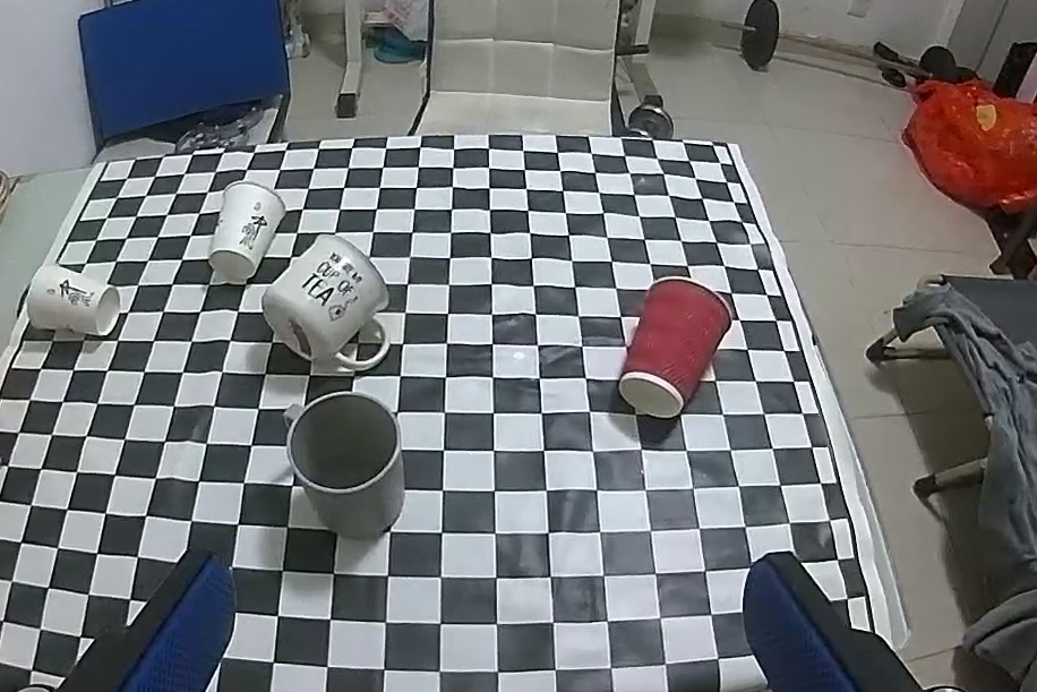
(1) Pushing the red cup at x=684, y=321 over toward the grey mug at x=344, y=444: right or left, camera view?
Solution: Left.
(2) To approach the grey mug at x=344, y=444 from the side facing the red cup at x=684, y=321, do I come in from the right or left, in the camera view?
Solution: Right.
